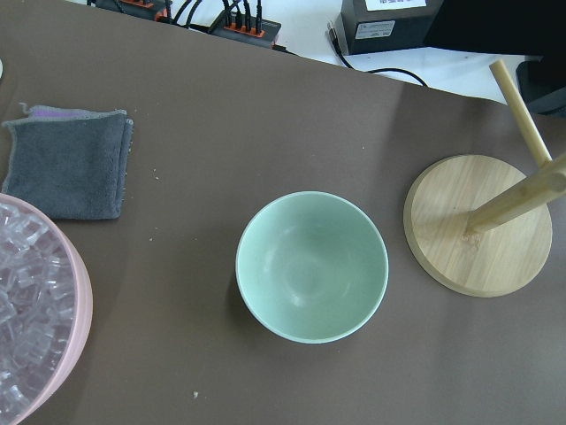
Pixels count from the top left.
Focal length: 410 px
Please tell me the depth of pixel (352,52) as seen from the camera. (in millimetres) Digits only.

601

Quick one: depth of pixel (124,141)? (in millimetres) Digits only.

448

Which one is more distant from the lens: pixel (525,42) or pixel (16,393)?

pixel (525,42)

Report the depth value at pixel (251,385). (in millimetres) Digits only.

386

